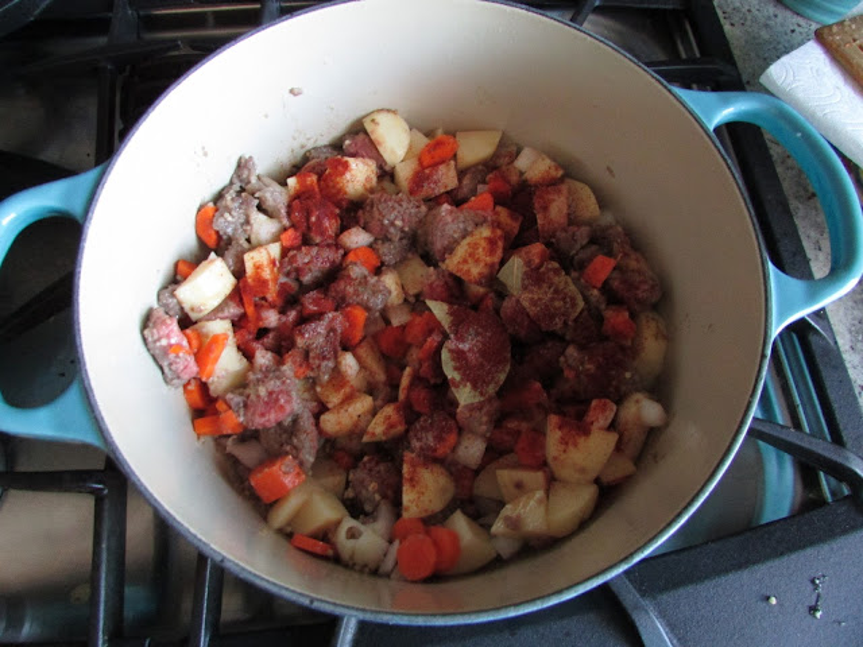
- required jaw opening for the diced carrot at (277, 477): 0.02m
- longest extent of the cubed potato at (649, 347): 0.04m
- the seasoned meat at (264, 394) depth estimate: 0.39m
